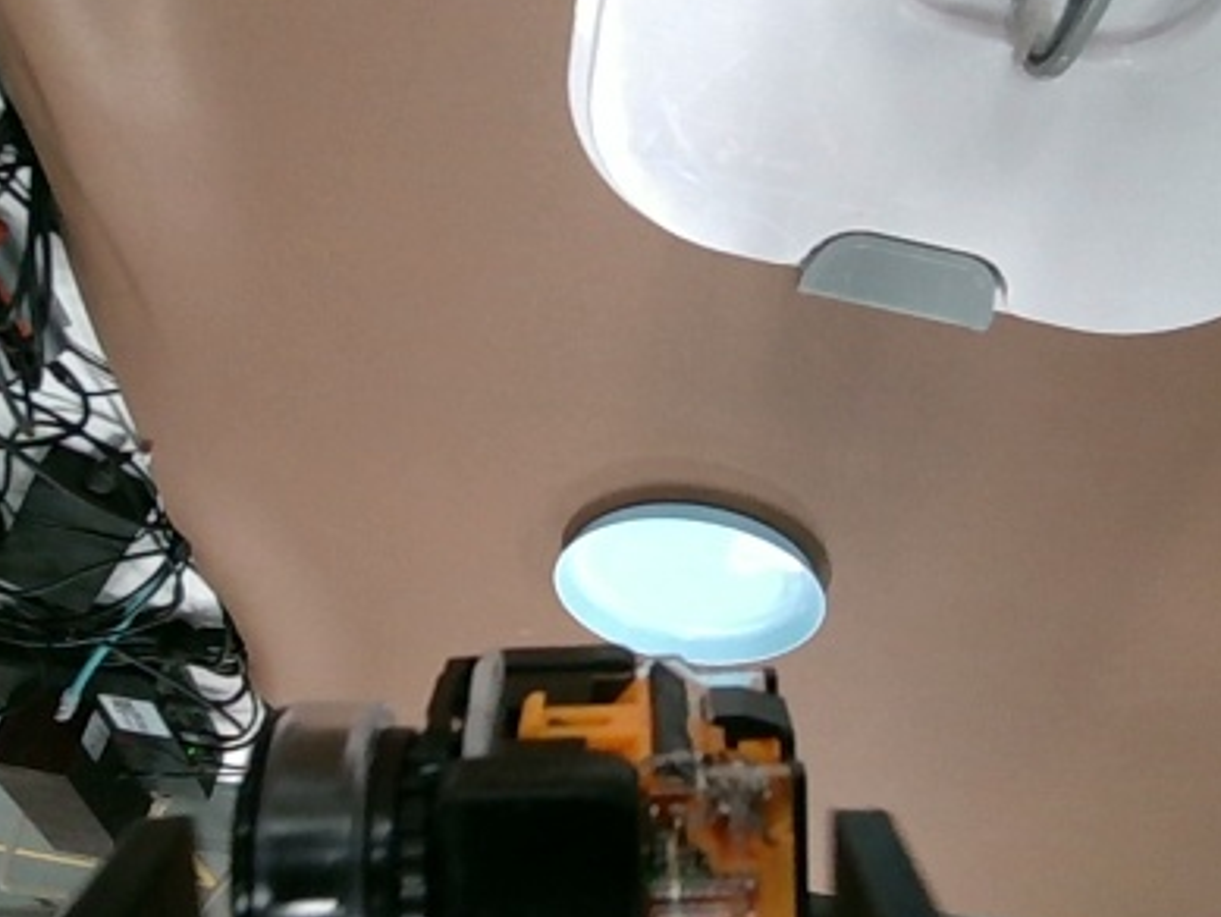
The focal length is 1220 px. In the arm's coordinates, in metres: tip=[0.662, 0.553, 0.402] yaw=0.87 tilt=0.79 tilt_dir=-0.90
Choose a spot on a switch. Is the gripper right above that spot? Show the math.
Switch: at (670, 858)
Spot straight below the gripper: (514, 849)
Offset right in the picture ≈ 0.022 m
Offset up in the picture ≈ 0.004 m
Picture right, in the arm's axes = (cos(yaw), sin(yaw)) = (cos(0.87), sin(0.87)) = (0.645, 0.764)
Picture up, in the arm's axes = (-sin(yaw), cos(yaw)) = (-0.764, 0.645)
Move = offset right · picture right + offset up · picture up = 0.022 · (0.645, 0.764) + 0.004 · (-0.764, 0.645) = (0.011, 0.019) m
Goal = tip + move = (0.662, 0.553) + (0.011, 0.019) = (0.673, 0.572) m
Length of the move = √(0.011² + 0.019²) = 0.022 m
Lined up (within 0.02 m)? 0.022 ≥ 0.02, so no
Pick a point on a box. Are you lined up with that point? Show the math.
Box: at (1090, 29)
Spot straight below the gripper: (514, 849)
Offset right in the picture ≈ 0.092 m
Offset up in the picture ≈ 0.001 m
Picture right, in the arm's axes = (cos(yaw), sin(yaw)) = (cos(0.87), sin(0.87)) = (0.645, 0.764)
Picture up, in the arm's axes = (-sin(yaw), cos(yaw)) = (-0.764, 0.645)
Move = offset right · picture right + offset up · picture up = 0.092 · (0.645, 0.764) + 0.001 · (-0.764, 0.645) = (0.059, 0.071) m
Goal = tip + move = (0.662, 0.553) + (0.059, 0.071) = (0.721, 0.624) m
Length of the move = √(0.059² + 0.071²) = 0.092 m
Lined up (within 0.02 m)? 0.092 ≥ 0.02, so no
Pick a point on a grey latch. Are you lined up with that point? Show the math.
Grey latch: at (899, 277)
Spot straight below the gripper: (514, 849)
Offset right in the picture ≈ 0.068 m
Offset up in the picture ≈ -0.115 m, ignoring height (the point only appears above the landing spot because of the viewpoint)
Picture right, in the arm's axes = (cos(yaw), sin(yaw)) = (cos(0.87), sin(0.87)) = (0.645, 0.764)
Picture up, in the arm's axes = (-sin(yaw), cos(yaw)) = (-0.764, 0.645)
Move = offset right · picture right + offset up · picture up = 0.068 · (0.645, 0.764) + (-0.115) · (-0.764, 0.645) = (0.132, -0.022) m
Goal = tip + move = (0.662, 0.553) + (0.132, -0.022) = (0.794, 0.531) m
Length of the move = √(0.132² + (-0.022)²) = 0.134 m
Lined up (within 0.02 m)? 0.134 ≥ 0.02, so no
